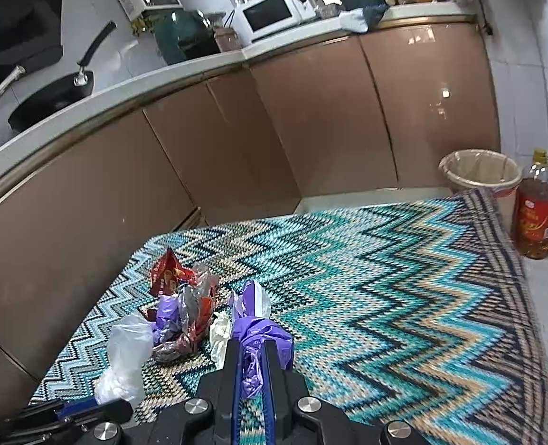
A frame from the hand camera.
**Question:** Hey, which is nearer the camera, the zigzag-patterned desk at [397, 304] or pixel [311, 195]?
**Answer:** the zigzag-patterned desk at [397, 304]

**Question:** Report the depth value at pixel [259, 224].
**Answer:** ~17.0 inches

**Question:** Estimate the camera's range to pixel [351, 403].
**Answer:** ~6.9 inches

**Question:** What distance is there between pixel [453, 398] and the zigzag-patterned desk at [397, 304]?
**Answer:** ~4.0 inches

**Question:** Compute the depth of pixel [57, 378] in camera coordinates.
**Answer:** ~11.7 inches

**Question:** Guess how far pixel [42, 340] is from the lens.
**Answer:** ~14.5 inches

**Question:** From where this photo was taken, how far away is pixel [167, 58]?
**Answer:** ~43.9 inches

**Question:** How far from the camera would you say pixel [453, 398] is?
**Answer:** ~5.7 inches

